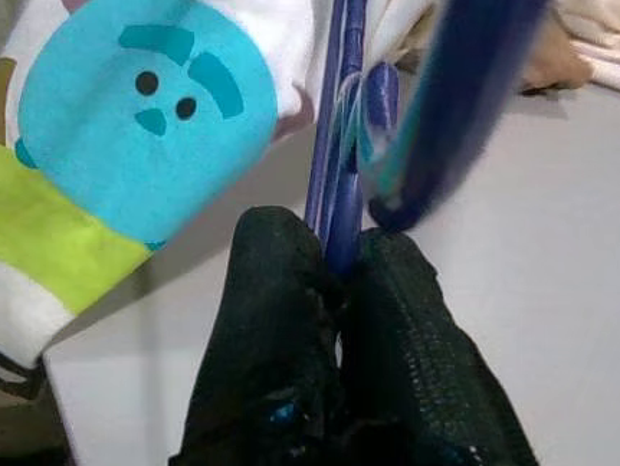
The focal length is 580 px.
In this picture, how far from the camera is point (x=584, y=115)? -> It's roughly 37.2cm from the lens.
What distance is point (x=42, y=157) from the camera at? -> I'd estimate 19.5cm.
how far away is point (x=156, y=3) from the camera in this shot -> Depth: 19.0cm.
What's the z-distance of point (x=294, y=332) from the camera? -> Estimated at 6.5cm.
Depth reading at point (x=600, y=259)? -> 29.7cm or so.
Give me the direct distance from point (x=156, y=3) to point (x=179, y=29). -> My estimate is 1.2cm.
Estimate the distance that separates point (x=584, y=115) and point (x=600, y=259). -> Approximately 11.7cm.
